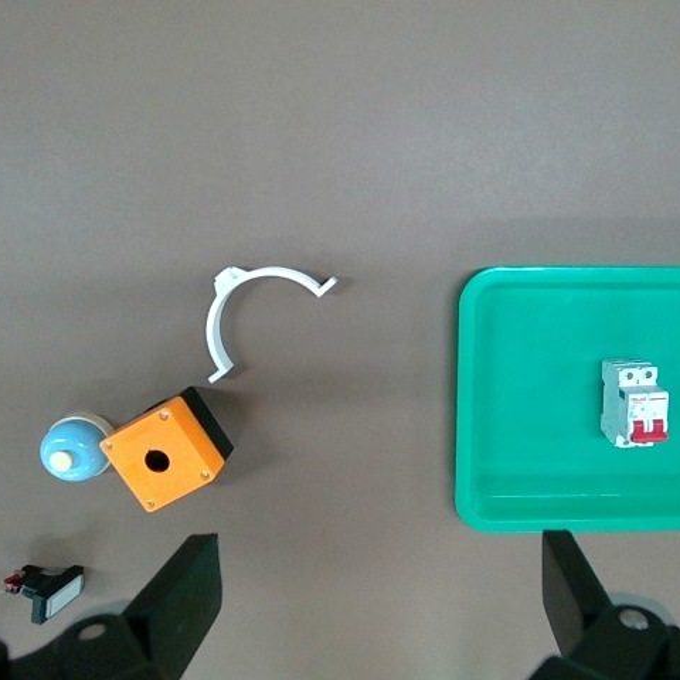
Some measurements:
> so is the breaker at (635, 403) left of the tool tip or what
No.
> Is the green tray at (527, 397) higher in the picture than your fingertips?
Yes.
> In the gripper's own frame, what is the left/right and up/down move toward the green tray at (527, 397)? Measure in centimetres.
12.3 centimetres to the right / 3.8 centimetres down.
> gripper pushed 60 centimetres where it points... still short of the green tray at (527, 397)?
No.
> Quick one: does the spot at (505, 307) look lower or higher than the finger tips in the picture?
Higher.
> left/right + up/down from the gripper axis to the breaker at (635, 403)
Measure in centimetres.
20.3 centimetres to the right / 2.9 centimetres down.
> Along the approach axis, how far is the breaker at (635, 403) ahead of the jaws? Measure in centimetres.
30.6 centimetres.
